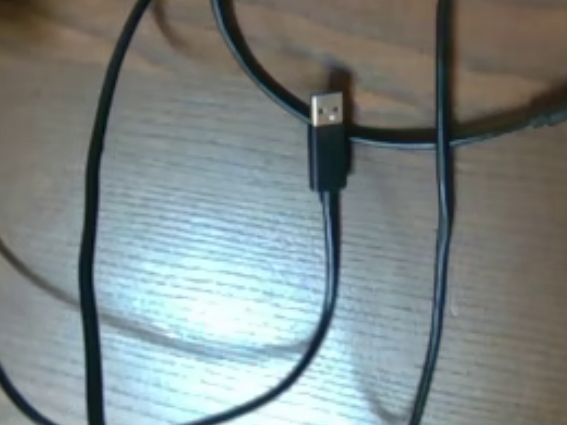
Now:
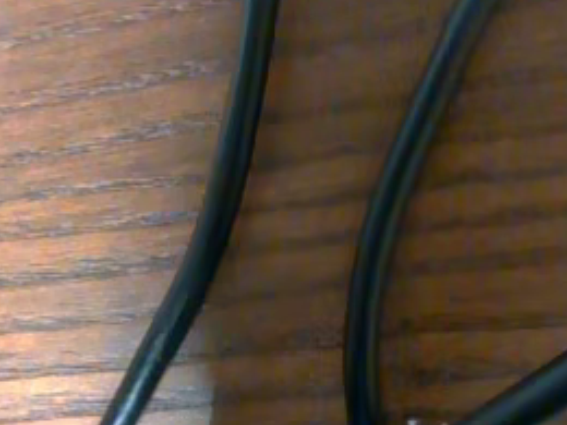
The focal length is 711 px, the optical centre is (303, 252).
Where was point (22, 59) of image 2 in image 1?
out of view
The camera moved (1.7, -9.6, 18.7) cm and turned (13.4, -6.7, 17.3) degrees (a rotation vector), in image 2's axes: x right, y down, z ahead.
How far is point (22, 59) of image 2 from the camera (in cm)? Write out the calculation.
Same point in image 1: out of view, so can't triangulate
Depth ≈ 9.7 cm
